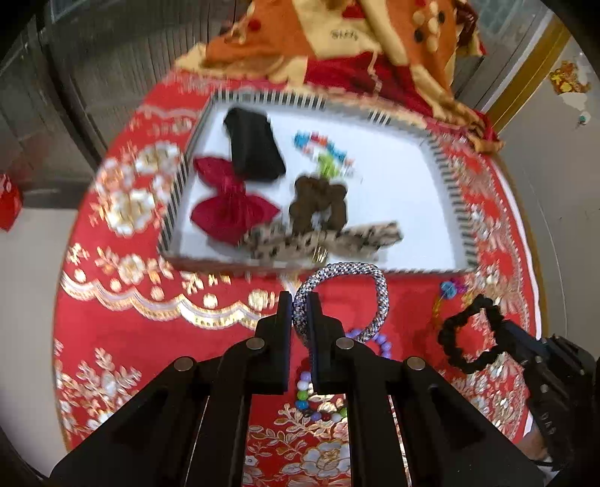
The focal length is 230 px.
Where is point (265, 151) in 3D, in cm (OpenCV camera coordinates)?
(-3.1, -9.1, 21.3)

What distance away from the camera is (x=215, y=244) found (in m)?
0.20

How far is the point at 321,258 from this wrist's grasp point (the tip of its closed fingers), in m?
0.08

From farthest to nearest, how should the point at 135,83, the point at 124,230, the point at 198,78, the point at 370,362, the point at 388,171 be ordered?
the point at 135,83
the point at 198,78
the point at 388,171
the point at 124,230
the point at 370,362

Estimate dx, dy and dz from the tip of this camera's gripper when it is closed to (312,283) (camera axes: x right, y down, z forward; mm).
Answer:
(9, -13, 1)

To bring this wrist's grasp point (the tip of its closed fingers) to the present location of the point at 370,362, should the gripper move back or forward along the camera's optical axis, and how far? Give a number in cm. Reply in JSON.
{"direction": "back", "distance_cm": 6.4}

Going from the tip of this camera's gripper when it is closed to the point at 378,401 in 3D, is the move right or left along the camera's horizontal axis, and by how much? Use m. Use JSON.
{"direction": "right", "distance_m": 0.023}

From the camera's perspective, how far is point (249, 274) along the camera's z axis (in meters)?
0.20

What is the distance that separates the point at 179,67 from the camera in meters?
0.30

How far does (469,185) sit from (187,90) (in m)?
0.52

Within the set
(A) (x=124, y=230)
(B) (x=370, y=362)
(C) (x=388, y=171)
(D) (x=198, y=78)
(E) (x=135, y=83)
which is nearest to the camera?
(B) (x=370, y=362)

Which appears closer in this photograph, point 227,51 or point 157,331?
point 157,331

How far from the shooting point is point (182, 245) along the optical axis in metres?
0.20

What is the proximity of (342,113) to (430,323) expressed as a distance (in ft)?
0.95

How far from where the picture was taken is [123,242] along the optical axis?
0.19m

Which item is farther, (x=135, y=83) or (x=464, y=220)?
(x=135, y=83)

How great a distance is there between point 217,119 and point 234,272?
0.21 meters

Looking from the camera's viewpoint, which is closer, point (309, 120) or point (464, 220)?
point (464, 220)

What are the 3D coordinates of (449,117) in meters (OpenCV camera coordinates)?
(0.336, -0.281, 0.371)

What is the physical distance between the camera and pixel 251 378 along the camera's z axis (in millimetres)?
67

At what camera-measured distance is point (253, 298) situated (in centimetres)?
19.5

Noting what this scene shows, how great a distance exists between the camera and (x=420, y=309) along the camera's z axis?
0.22 m

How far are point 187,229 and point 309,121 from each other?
8.37 inches

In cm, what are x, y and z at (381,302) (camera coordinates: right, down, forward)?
(5.3, 3.6, 13.4)

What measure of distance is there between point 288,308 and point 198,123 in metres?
0.22

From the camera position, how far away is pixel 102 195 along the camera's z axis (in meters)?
0.19

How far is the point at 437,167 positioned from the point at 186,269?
0.35 m
